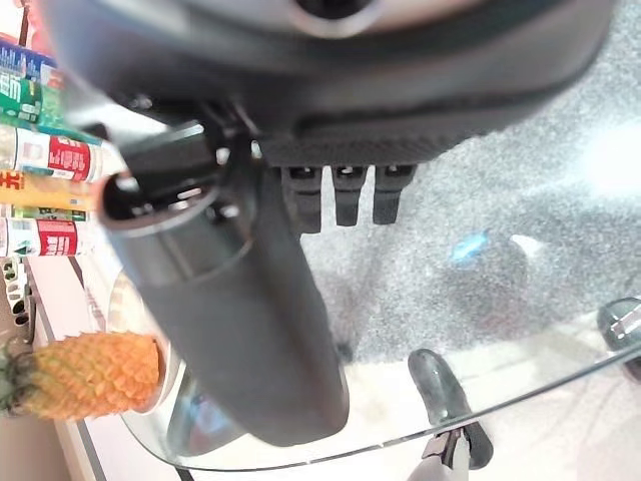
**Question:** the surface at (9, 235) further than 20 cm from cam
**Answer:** yes

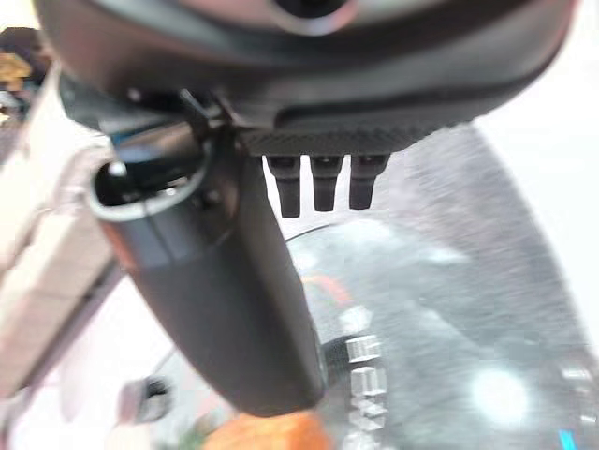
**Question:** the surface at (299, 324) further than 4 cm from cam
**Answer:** yes

